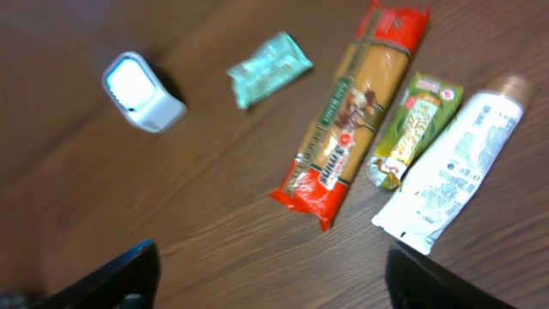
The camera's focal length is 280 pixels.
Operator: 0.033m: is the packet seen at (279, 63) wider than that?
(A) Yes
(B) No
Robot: A
